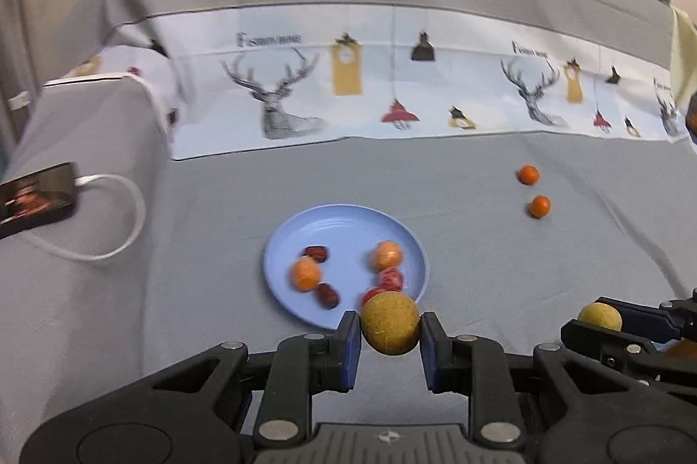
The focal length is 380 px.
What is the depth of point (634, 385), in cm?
6.9
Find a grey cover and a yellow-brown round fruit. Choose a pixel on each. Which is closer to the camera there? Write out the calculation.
Grey cover: at (641, 226), depth ≈ 62.5 cm
Yellow-brown round fruit: at (390, 315), depth ≈ 13.4 cm
Compare the depths: 13.4 < 62.5
Closer: yellow-brown round fruit
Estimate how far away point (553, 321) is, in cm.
45.2
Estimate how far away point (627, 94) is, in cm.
93.5
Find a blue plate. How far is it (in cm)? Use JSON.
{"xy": [351, 230], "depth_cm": 50.8}
